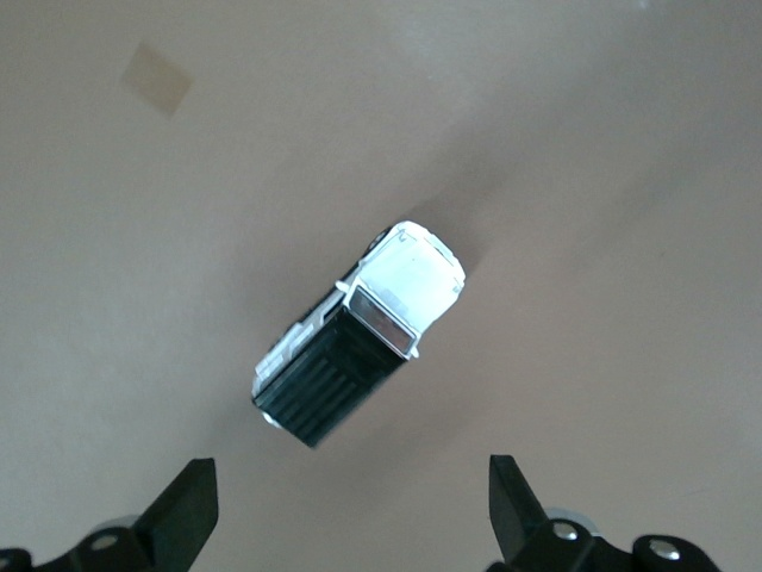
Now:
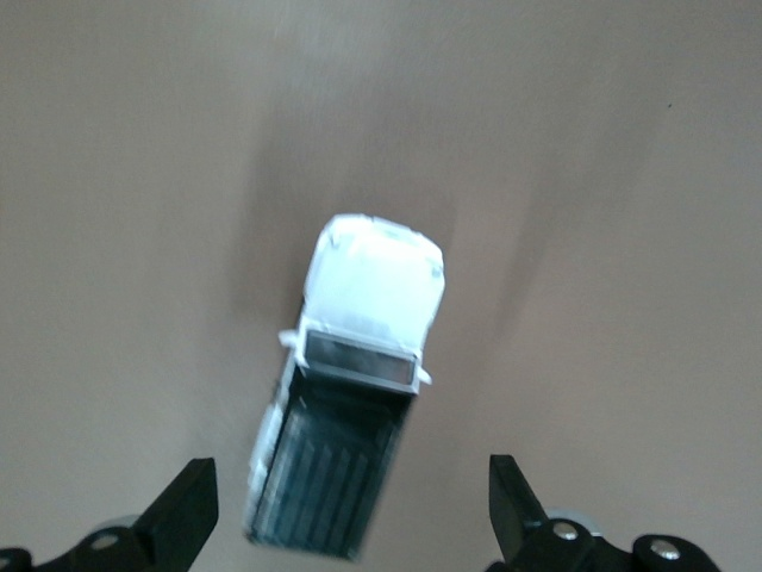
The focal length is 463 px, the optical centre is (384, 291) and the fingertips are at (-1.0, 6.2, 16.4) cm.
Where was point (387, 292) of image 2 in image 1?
[418, 287]
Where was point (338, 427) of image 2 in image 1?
[348, 357]
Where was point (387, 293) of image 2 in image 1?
[418, 288]
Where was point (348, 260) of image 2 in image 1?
[405, 253]
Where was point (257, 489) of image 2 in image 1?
[271, 374]
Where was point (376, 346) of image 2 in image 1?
[395, 317]
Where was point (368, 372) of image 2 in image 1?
[382, 332]
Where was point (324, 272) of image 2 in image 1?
[384, 254]
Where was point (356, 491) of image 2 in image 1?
[337, 403]
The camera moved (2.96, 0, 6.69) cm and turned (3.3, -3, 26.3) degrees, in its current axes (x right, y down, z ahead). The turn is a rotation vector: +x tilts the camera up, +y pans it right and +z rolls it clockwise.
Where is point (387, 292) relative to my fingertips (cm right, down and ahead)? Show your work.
In image 1: (418, 287)
Lens distortion: small
With the camera's turn undone = (418, 287) rotated by (-3.3, 3, -26.3) degrees = (442, 293)
Disparity in x = 442 - 387 = 55 px
Pixels from centre = 442 - 384 = 58 px
Depth = (focal length * move right - pixels from centre * move ahead) / disparity = (463 * 2.96 - 58 * 6.69) / 55 = (1370.48 - 388.02) / 55 = 982.46 / 55 = 17.9 cm
Right of the camera = (x - centre x) * depth / focal length = (387 - 384) * 17.9 / 463 = 0.1 cm
Down from the camera = (y - centre y) * depth / focal length = (292 - 291) * 17.9 / 463 = 0.0 cm
From the fingertips = (right, down, depth) - fingertips = (0.1, 0.0, 17.9) - (-1.0, 6.2, 16.4) = (1.1, -6.2, 1.5) cm
Between the fingers? no
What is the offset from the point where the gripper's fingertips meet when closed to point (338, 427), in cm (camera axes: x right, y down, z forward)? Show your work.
In image 1: (348, 357)
Lens distortion: small
With the camera's turn undone = (348, 357) rotated by (-3.3, 3, -26.3) degrees = (411, 387)
Disparity in x = 411 - 338 = 73 px
Pixels from centre = 411 - 384 = 27 px
Depth = (focal length * move right - pixels from centre * move ahead) / disparity = (463 * 2.96 - 27 * 6.69) / 73 = (1370.48 - 180.63) / 73 = 1189.85 / 73 = 16.3 cm
Right of the camera = (x - centre x) * depth / focal length = (338 - 384) * 16.3 / 463 = -1.6 cm
Down from the camera = (y - centre y) * depth / focal length = (427 - 291) * 16.3 / 463 = 4.8 cm
From the fingertips = (right, down, depth) - fingertips = (-1.6, 4.8, 16.3) - (-1.0, 6.2, 16.4) = (-0.6, -1.4, -0.1) cm
Between the fingers? maybe
